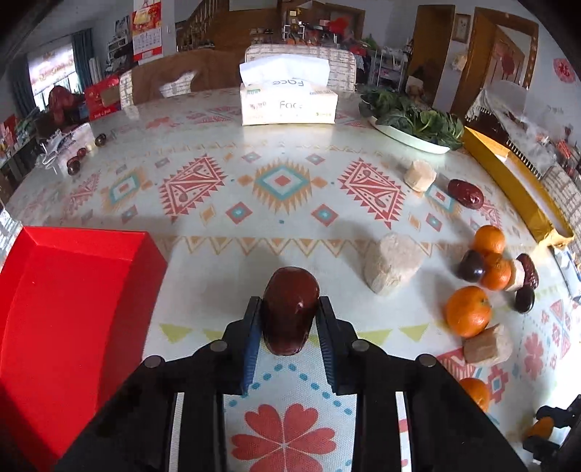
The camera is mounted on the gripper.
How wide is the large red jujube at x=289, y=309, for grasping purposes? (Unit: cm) ~2.8 cm
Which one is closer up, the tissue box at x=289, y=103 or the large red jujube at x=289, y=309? The large red jujube
